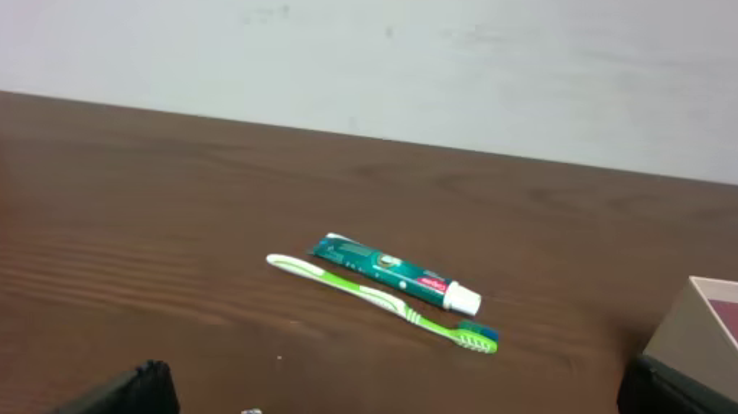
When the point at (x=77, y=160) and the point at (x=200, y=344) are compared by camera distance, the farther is the point at (x=77, y=160).
